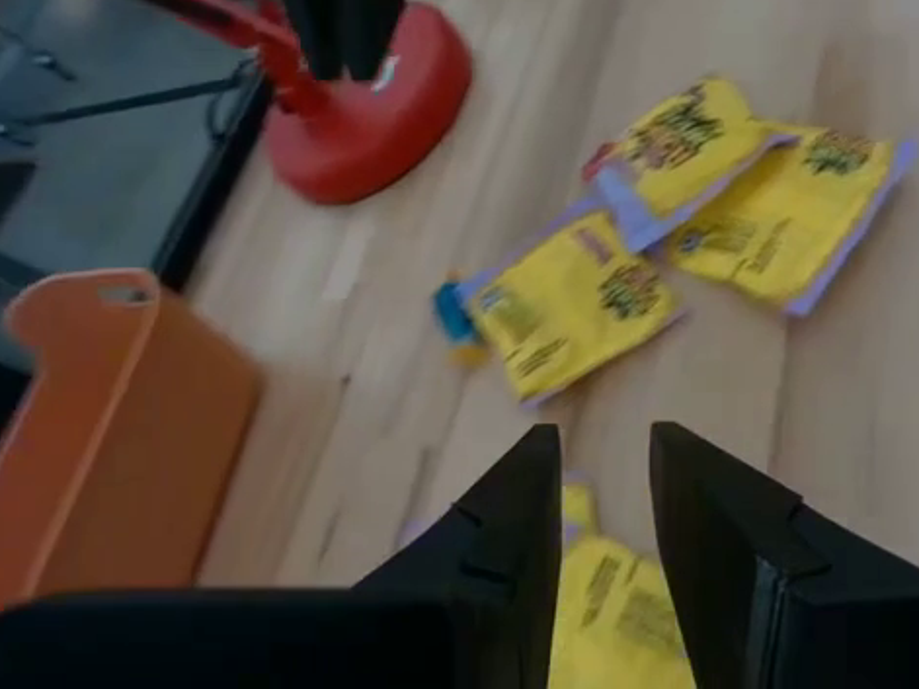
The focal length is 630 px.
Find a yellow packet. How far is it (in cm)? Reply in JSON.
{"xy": [576, 305], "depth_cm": 27.0}
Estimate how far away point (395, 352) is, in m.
0.32
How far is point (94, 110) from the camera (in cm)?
282.1
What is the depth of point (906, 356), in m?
0.22
